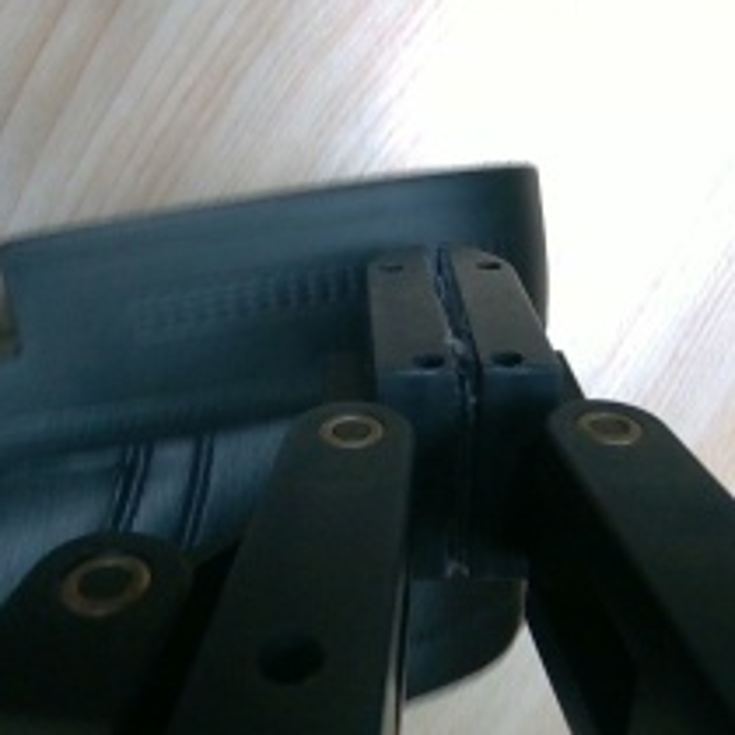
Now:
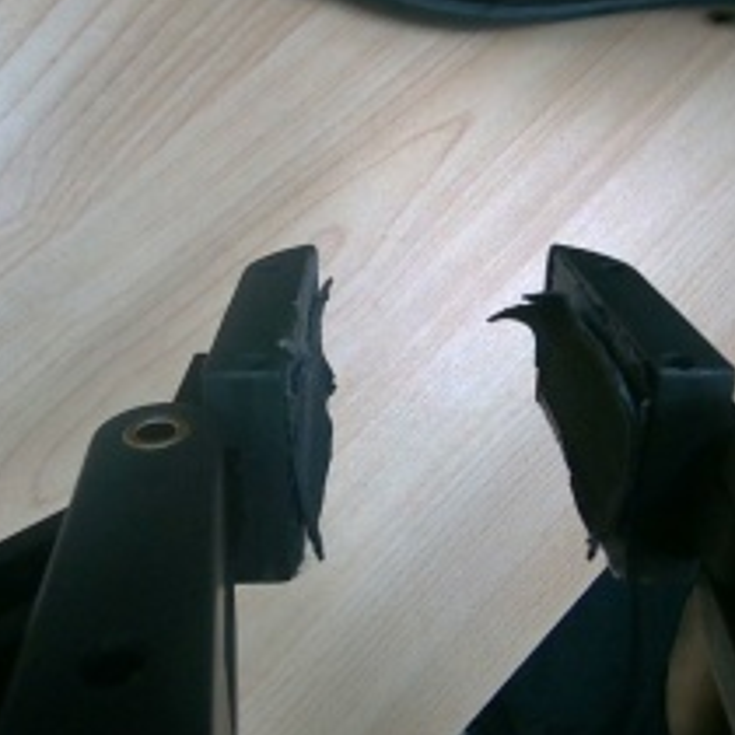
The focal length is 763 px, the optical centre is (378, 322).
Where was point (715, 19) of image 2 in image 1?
hidden
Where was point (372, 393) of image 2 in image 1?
hidden
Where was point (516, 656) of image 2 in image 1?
out of view
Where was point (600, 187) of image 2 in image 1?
hidden
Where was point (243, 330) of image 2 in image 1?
on the gripper
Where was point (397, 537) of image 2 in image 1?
out of view
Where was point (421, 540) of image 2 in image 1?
out of view
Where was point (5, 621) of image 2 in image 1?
on the gripper
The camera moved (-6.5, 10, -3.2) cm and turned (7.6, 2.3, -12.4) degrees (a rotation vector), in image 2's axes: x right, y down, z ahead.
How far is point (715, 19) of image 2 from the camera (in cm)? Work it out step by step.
Same point in image 1: hidden, so can't triangulate
Estimated depth ≈ 23.7 cm
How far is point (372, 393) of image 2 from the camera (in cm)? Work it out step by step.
Same point in image 1: hidden, so can't triangulate
Estimated depth ≈ 21.0 cm
